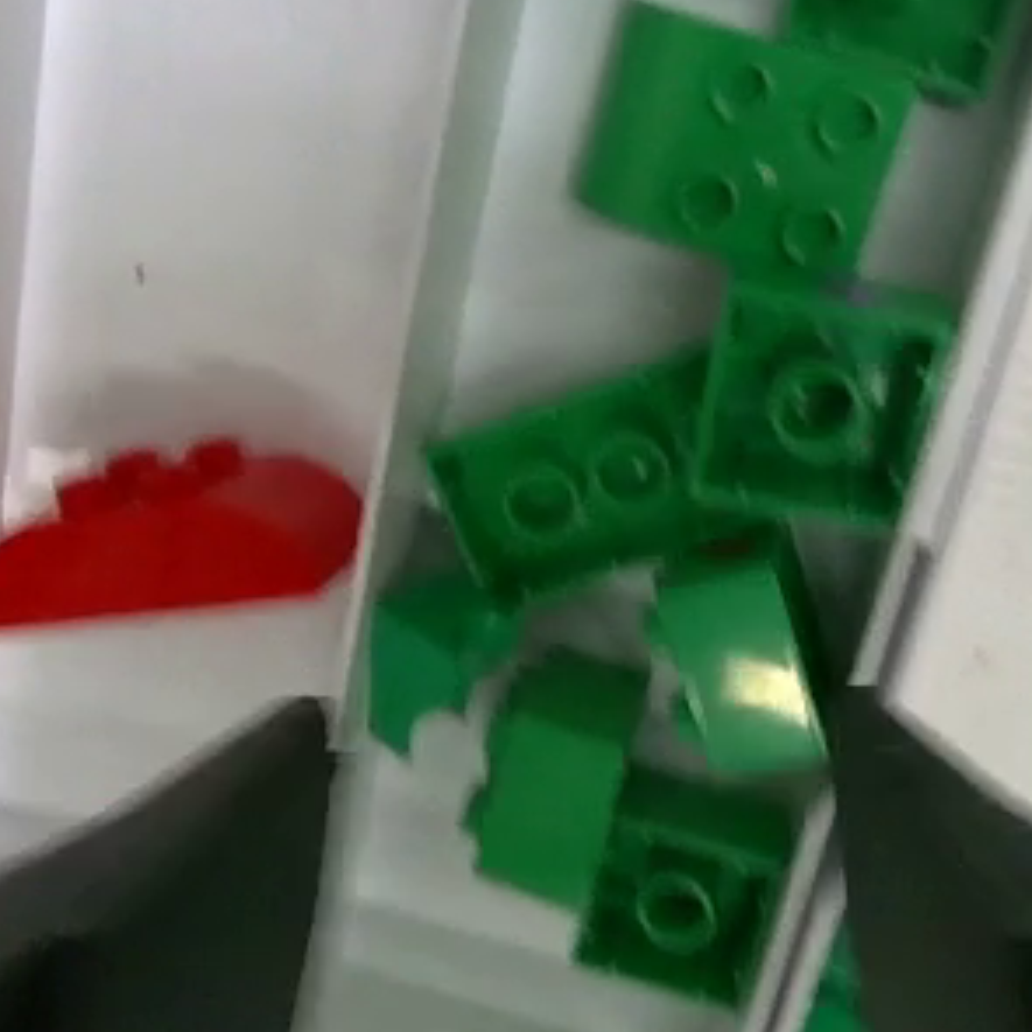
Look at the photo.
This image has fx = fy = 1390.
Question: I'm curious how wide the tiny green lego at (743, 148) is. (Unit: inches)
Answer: Around 1.2 inches.

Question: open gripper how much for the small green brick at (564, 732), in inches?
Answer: Around 0.9 inches.

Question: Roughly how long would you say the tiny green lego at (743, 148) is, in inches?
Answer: Around 1.7 inches.

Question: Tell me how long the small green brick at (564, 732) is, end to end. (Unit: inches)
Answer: Around 1.6 inches.

